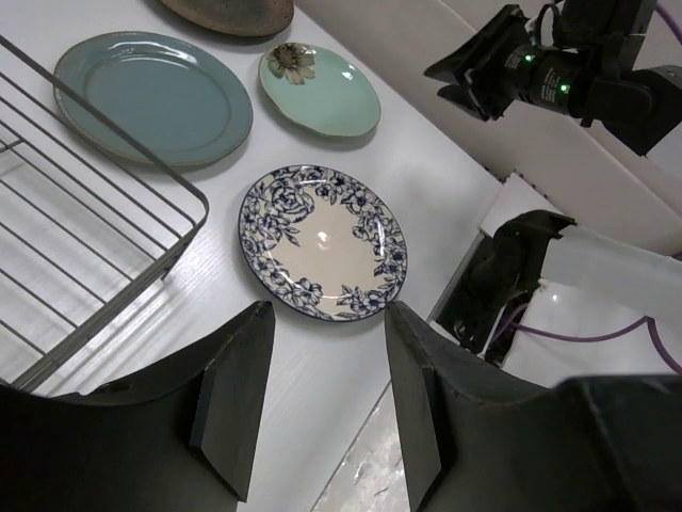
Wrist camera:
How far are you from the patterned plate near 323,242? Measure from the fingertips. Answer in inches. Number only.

14.3

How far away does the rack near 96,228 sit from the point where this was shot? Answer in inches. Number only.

16.3

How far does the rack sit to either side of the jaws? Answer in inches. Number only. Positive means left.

9.5

